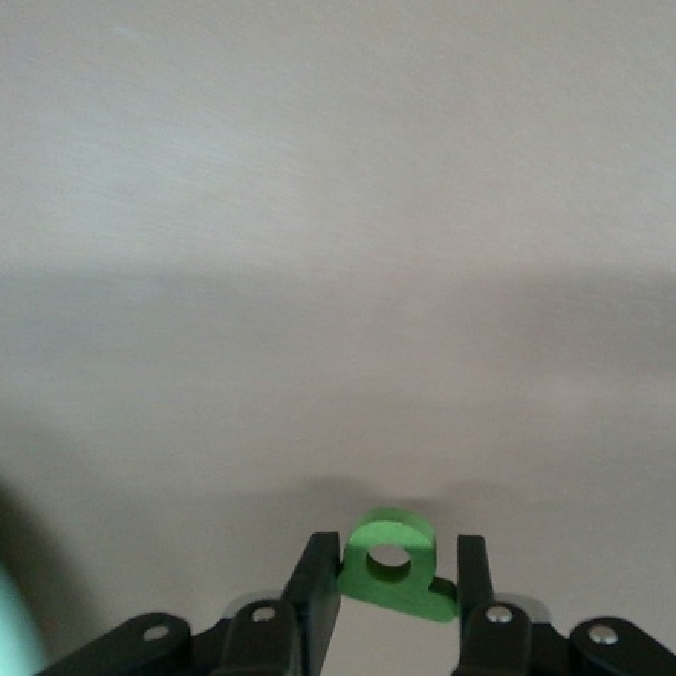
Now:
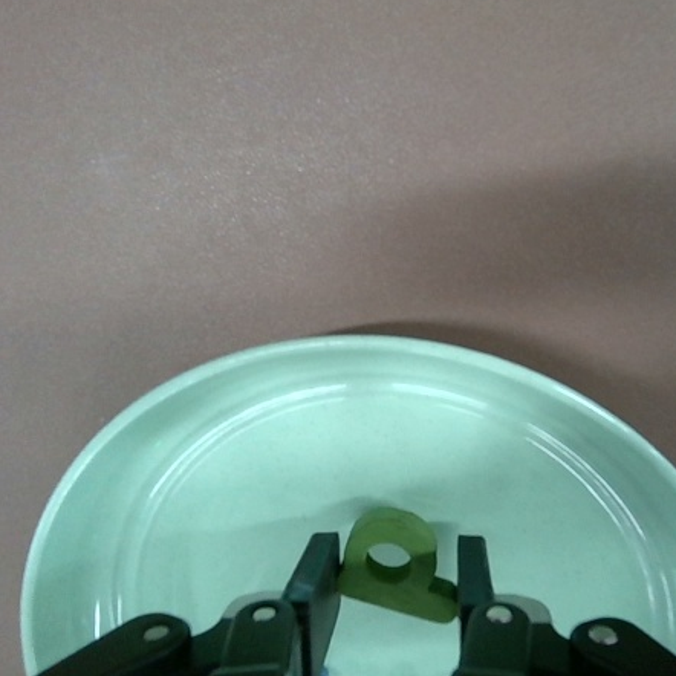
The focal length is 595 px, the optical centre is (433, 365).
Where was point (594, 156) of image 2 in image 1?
out of view
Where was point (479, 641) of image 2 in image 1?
on the gripper
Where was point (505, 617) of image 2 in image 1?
on the gripper
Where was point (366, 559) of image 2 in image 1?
moved
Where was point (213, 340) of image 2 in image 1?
out of view
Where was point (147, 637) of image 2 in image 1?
on the gripper
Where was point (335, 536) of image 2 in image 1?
on the gripper
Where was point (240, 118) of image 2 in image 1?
out of view
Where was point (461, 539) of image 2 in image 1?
on the gripper
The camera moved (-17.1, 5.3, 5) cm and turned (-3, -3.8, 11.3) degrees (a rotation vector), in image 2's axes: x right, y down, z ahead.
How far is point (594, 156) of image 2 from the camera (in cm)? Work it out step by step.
Same point in image 1: out of view, so can't triangulate
Depth ≈ 14.5 cm
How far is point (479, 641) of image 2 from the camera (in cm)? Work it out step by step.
Same point in image 1: it moves with the camera, so can't triangulate
Depth ≈ 10.8 cm
